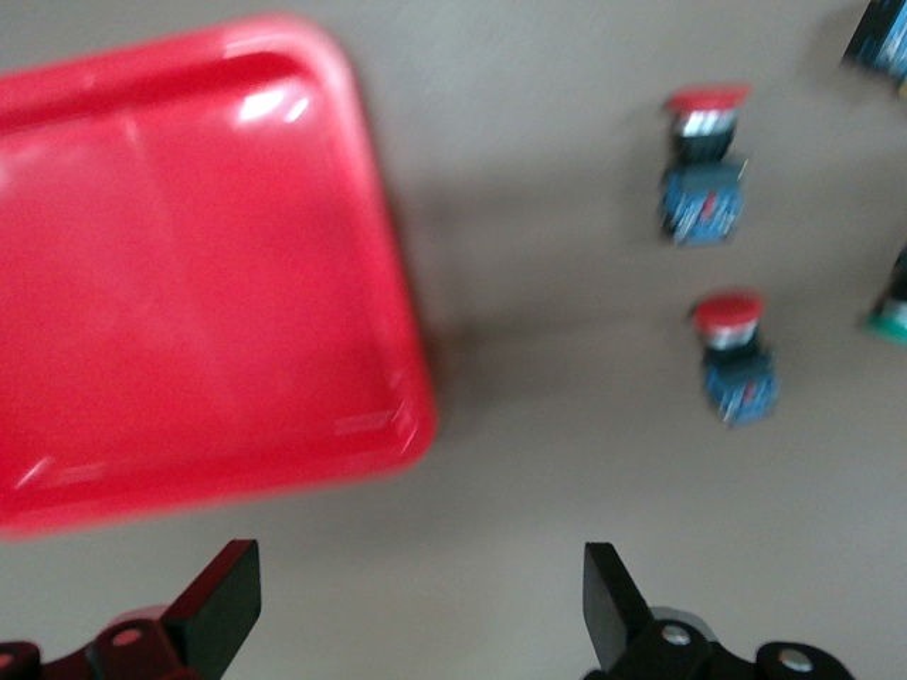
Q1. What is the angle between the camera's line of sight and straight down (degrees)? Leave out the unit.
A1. 21

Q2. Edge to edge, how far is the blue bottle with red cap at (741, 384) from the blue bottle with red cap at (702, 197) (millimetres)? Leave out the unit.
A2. 39

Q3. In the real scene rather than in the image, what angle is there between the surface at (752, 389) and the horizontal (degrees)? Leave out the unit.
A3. 4

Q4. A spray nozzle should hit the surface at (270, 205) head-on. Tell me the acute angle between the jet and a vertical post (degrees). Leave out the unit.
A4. 1

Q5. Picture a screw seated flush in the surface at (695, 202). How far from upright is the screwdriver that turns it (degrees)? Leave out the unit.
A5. 1

